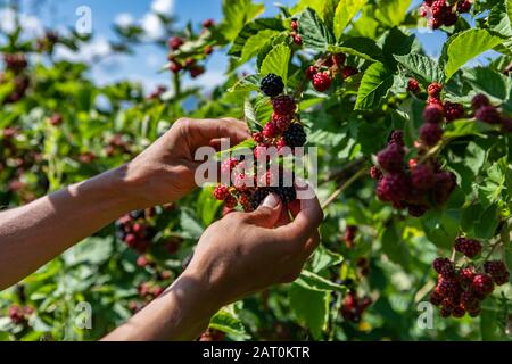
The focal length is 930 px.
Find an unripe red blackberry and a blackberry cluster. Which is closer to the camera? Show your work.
Unripe red blackberry: pixel (393, 188), depth: about 65.1 cm
Blackberry cluster: pixel (265, 139), depth: about 80.1 cm
Comparison: 65.1 < 80.1
Closer to the camera: unripe red blackberry
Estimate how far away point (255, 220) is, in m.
0.758
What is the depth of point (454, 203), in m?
0.783
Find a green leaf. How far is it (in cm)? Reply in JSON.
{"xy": [467, 48], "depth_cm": 73.9}
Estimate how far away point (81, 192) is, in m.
0.985
